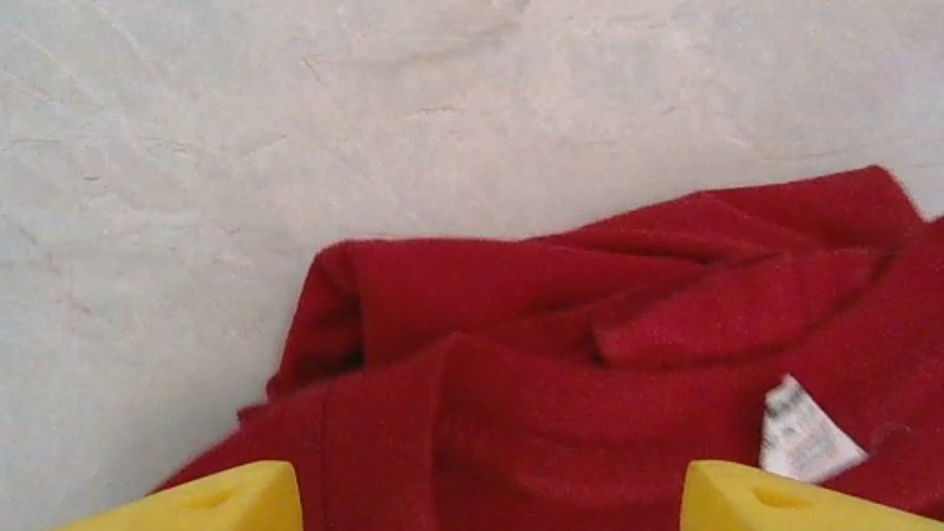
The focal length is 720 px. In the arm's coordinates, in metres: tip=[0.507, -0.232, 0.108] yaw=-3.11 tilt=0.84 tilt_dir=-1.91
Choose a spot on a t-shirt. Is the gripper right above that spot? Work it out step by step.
T-shirt: pixel (533, 410)
Going straight down, the gripper lands at: (412, 491)
Offset right in the picture ≈ 0.023 m
Offset up in the picture ≈ 0.014 m
Picture right, in the arm's axes = (cos(yaw), sin(yaw)) = (cos(-3.11), sin(-3.11)) = (-1.000, -0.032)
Picture up, in the arm's axes = (-sin(yaw), cos(yaw)) = (0.032, -1.000)
Move = offset right * picture right + offset up * picture up = 0.023 * (-1.000, -0.032) + 0.014 * (0.032, -1.000) = (-0.023, -0.015) m
New position = tip + move = (0.507, -0.232) + (-0.023, -0.015) = (0.484, -0.247) m
Length of the move = sqrt((-0.023)^2 + (-0.015)^2) = 0.027 m
Lined up (within 0.02 m)? 0.027 >= 0.02, so no
